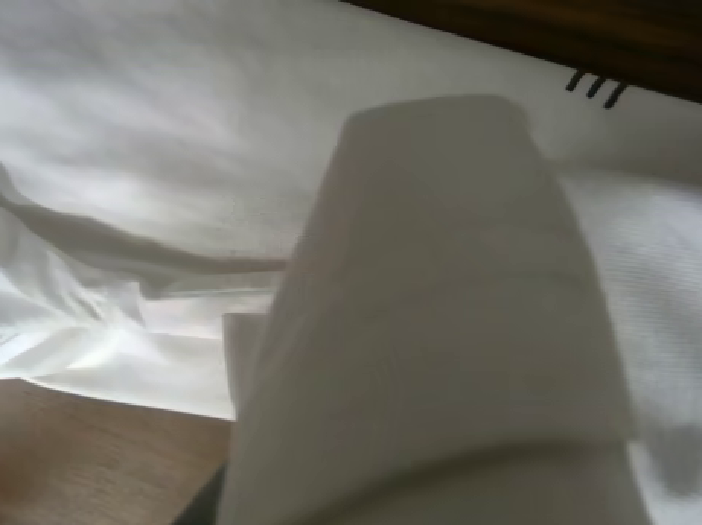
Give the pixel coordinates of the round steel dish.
Not in view
